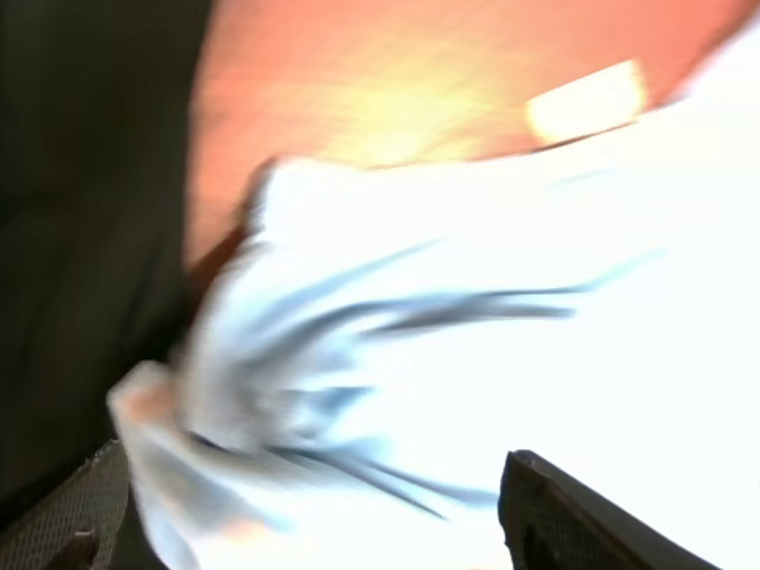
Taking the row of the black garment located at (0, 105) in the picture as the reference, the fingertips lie below it.
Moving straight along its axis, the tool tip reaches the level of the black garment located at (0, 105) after 3.5 inches.
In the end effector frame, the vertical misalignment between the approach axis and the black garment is 2.1 inches up.
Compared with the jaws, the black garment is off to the left.
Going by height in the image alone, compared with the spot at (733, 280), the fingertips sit lower.
